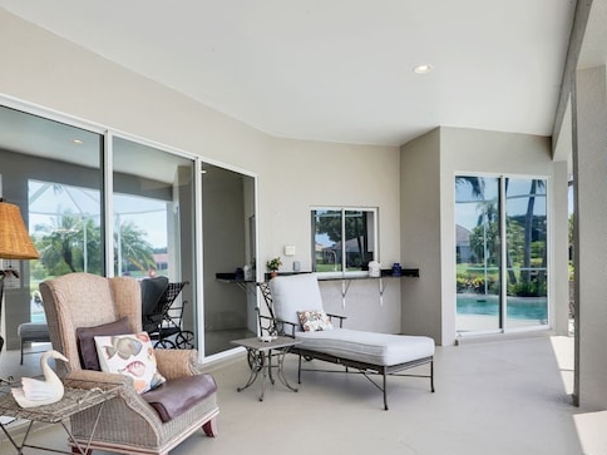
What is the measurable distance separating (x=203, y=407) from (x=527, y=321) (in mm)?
5169

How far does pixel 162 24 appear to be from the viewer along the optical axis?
3280 mm

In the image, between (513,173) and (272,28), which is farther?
(513,173)

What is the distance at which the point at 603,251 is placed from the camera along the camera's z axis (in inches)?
128

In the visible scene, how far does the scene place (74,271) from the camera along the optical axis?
3626 millimetres

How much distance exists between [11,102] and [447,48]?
337 centimetres

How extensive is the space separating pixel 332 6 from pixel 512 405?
132 inches

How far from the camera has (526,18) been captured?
124 inches

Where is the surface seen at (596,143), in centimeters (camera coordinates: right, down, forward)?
(229, -66, 329)

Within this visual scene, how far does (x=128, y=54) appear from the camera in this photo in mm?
3755

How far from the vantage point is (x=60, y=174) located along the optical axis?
3592 millimetres

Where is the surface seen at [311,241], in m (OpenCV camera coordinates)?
(0.13, 0.21, 6.37)

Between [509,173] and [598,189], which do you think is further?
[509,173]

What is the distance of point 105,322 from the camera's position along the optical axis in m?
2.98

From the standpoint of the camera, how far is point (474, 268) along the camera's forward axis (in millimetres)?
6027

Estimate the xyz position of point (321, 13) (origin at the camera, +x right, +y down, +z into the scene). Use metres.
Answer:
(0.13, -1.53, 3.11)

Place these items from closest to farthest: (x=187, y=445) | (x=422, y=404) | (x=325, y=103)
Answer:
(x=187, y=445) < (x=422, y=404) < (x=325, y=103)

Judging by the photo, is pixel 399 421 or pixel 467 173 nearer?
pixel 399 421

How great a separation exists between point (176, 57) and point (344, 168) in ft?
10.8

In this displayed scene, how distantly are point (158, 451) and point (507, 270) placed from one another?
5.31 metres

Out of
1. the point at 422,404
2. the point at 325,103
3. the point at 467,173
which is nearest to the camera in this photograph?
the point at 422,404

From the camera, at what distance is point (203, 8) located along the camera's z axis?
306 cm

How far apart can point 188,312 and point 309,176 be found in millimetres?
2664
